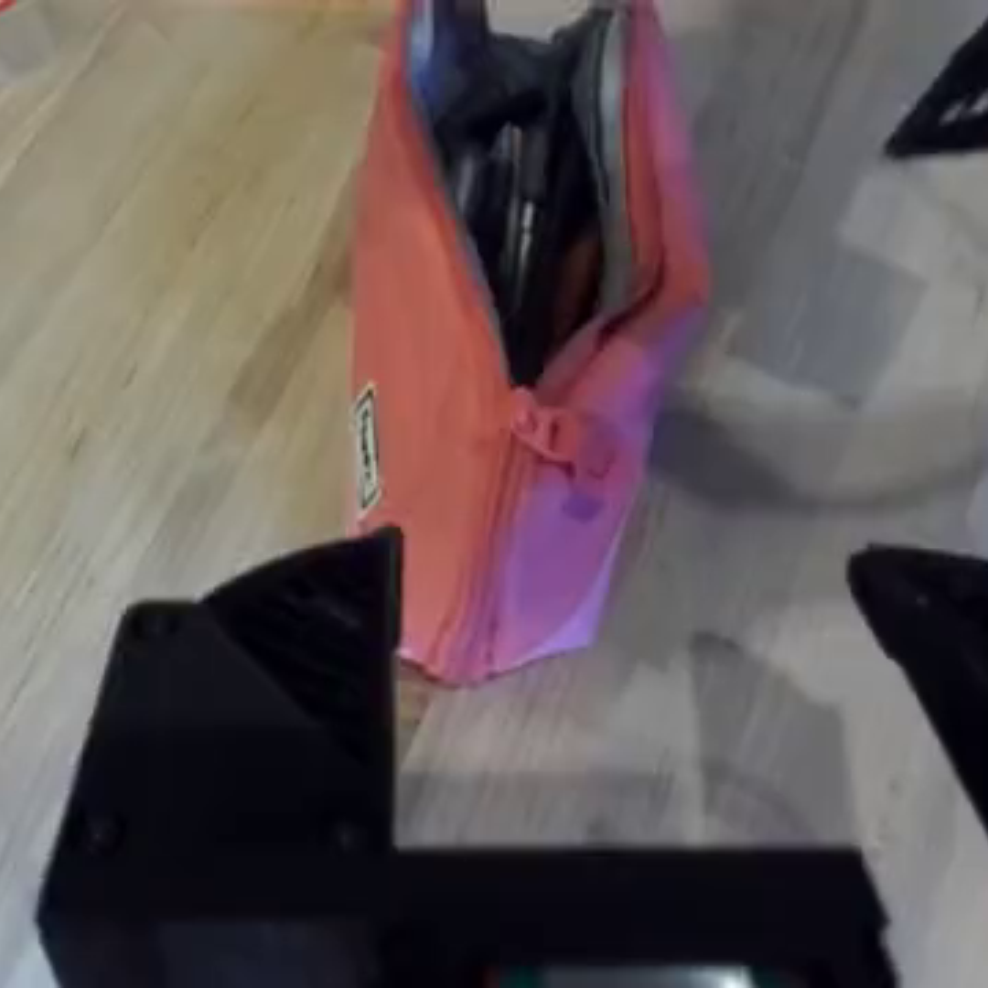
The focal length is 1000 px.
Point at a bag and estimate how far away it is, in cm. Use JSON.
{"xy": [531, 251], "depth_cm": 33.3}
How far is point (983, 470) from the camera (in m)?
0.341
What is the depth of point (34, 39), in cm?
39.3
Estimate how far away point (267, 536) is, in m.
0.334
